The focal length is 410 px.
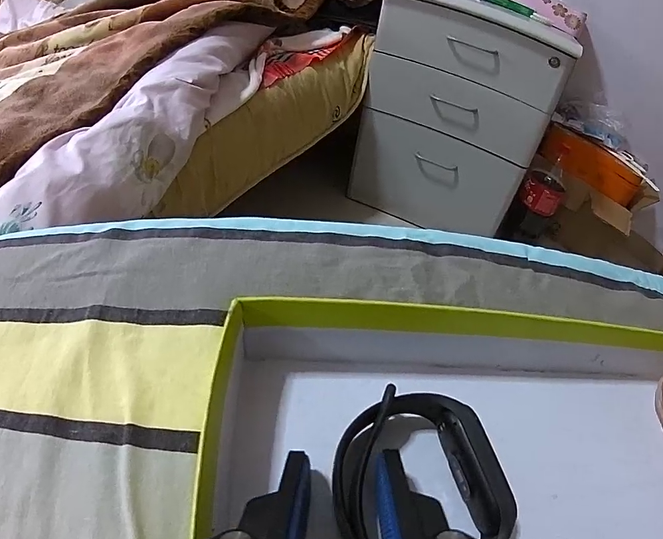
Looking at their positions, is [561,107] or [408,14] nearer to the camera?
[408,14]

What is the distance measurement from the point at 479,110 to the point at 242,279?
76.0cm

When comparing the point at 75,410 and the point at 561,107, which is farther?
the point at 561,107

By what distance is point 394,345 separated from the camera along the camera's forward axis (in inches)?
5.64

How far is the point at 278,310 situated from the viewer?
5.15 inches

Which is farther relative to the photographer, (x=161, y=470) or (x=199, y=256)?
(x=199, y=256)

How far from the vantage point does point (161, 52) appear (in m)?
0.48

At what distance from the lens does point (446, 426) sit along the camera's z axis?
12.3 cm

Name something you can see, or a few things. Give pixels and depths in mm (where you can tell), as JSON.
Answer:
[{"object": "black band", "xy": [426, 476]}, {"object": "striped cloth", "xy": [34, 366], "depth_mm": 134}]

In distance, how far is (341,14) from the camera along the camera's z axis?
0.81 m

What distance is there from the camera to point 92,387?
5.19 inches

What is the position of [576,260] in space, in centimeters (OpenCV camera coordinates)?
(14.9, -1.2, 21.9)

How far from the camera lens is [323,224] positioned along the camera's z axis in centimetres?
20.6

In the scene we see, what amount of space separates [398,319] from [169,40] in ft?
1.86

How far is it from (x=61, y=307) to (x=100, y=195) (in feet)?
0.78

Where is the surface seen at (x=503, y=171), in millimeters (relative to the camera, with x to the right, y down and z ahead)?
(369, -228, 825)

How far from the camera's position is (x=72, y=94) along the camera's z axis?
0.47 metres

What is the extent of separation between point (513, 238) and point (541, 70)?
471 millimetres
